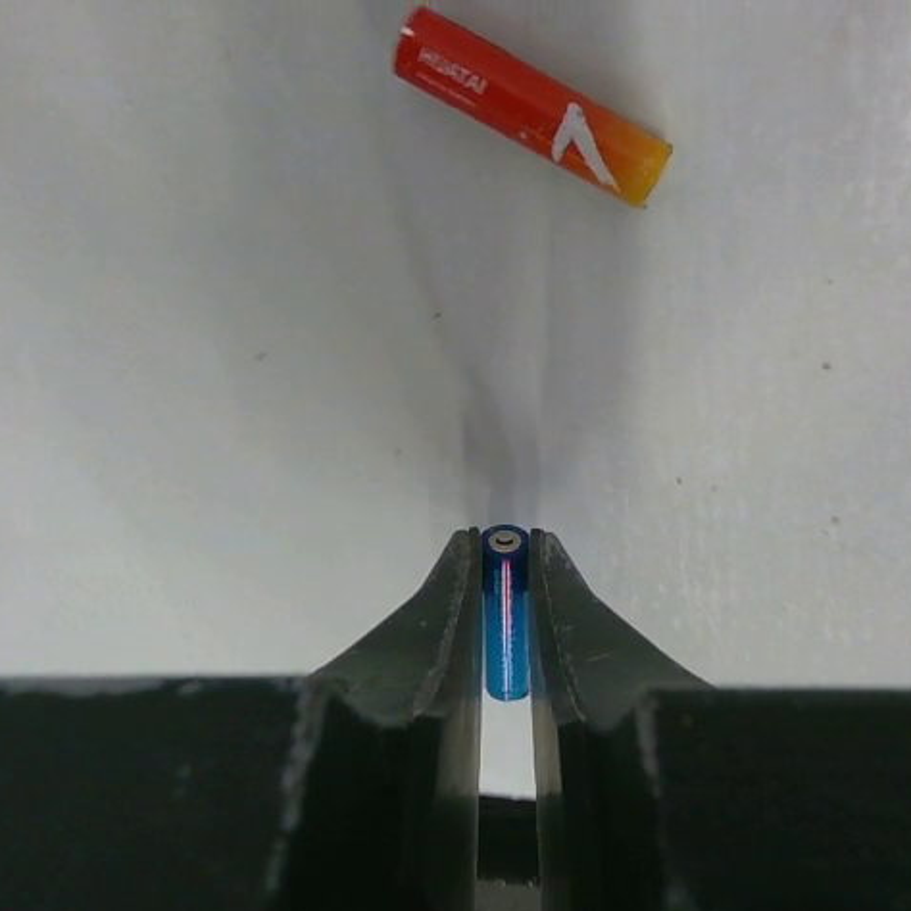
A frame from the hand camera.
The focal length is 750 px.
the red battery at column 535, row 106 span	4.2 cm
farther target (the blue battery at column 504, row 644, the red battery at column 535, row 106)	the blue battery
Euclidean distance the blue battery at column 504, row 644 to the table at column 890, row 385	8.3 cm
